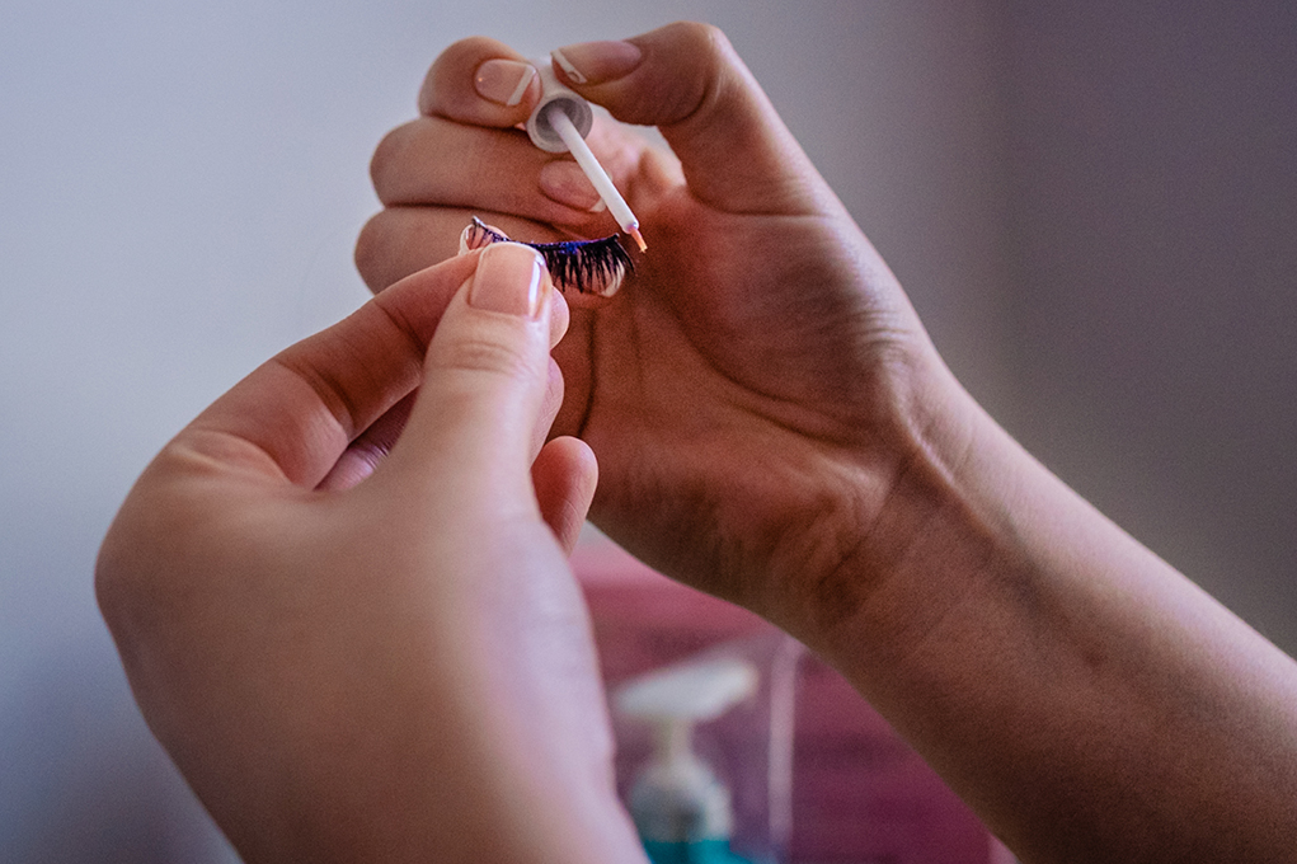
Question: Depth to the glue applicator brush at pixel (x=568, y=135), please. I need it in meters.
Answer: Looks like 0.263 m.

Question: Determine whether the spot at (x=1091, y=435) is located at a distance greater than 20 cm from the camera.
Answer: yes

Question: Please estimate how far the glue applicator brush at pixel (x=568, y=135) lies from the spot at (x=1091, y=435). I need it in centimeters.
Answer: About 21.6 cm.

